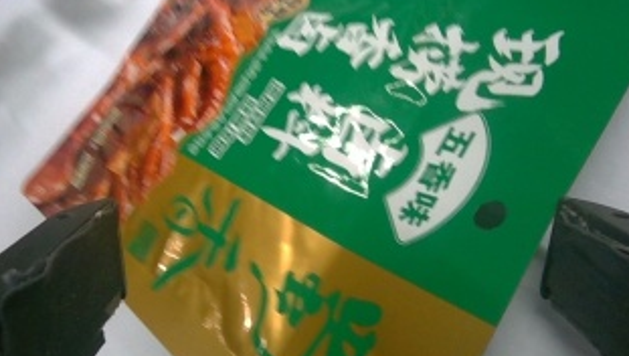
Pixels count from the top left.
Q: Does the pouch at (342, 199) appear deeper in the image than the surface at (75, 31)?
A: no
Q: Which of these is closer to the viewer: the surface at (571, 207) or the surface at (195, 296)? Answer in a sentence.
A: Looking at the surface at (571, 207) and the surface at (195, 296), what sits nearer the lens is the surface at (571, 207).
Q: What's the distance from my viewpoint to the surface at (611, 83)? No need to be exact. Answer in a sentence.
A: Seen from the camera, the surface at (611, 83) lies at a depth of 0.11 m.
Q: I need to know: is the surface at (203, 49) nearer the camera than the surface at (348, 199) is?
A: no
Q: Is the surface at (257, 314) less than 0.3 m from the camera?
A: yes
